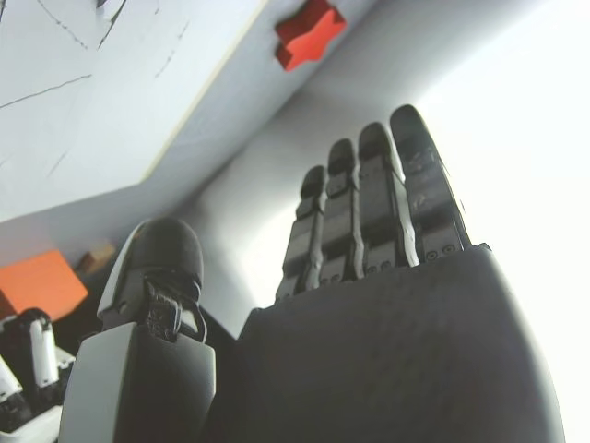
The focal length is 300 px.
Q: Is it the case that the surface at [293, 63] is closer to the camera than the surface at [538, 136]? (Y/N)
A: Y
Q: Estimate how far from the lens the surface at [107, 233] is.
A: about 383 mm
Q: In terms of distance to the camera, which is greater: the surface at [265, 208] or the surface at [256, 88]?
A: the surface at [265, 208]
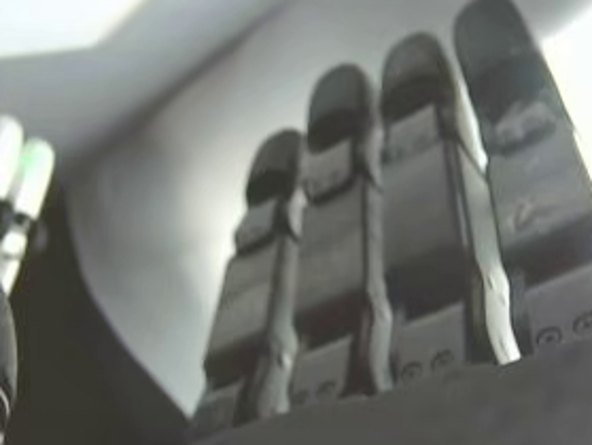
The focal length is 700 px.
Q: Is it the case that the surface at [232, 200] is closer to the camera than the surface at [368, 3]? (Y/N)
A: N
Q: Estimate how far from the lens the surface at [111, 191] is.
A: about 577 mm
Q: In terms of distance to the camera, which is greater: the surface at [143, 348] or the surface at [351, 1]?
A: the surface at [143, 348]
